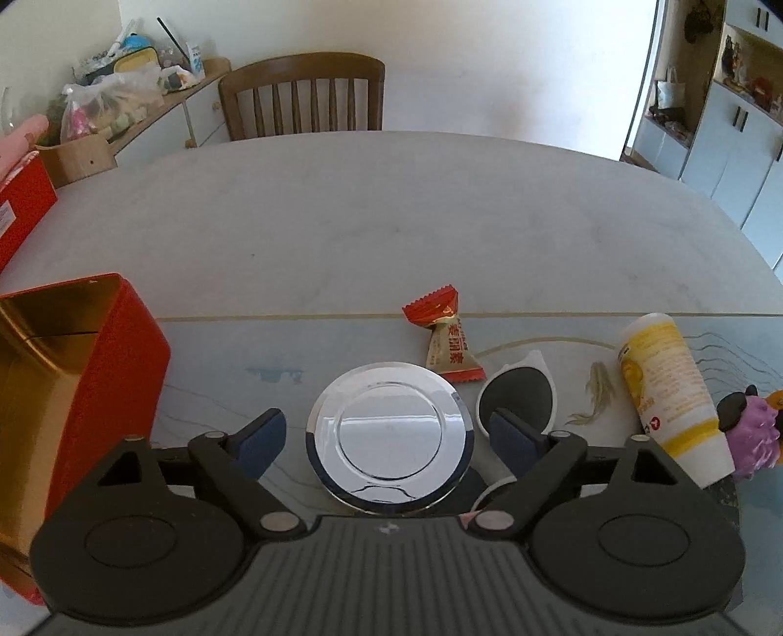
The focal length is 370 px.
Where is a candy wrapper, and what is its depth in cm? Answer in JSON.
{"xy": [433, 312], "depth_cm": 20.5}
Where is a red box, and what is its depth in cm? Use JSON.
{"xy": [72, 341], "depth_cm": 20.5}
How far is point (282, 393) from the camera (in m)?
0.195
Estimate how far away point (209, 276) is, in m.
0.255
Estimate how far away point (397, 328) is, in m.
0.224
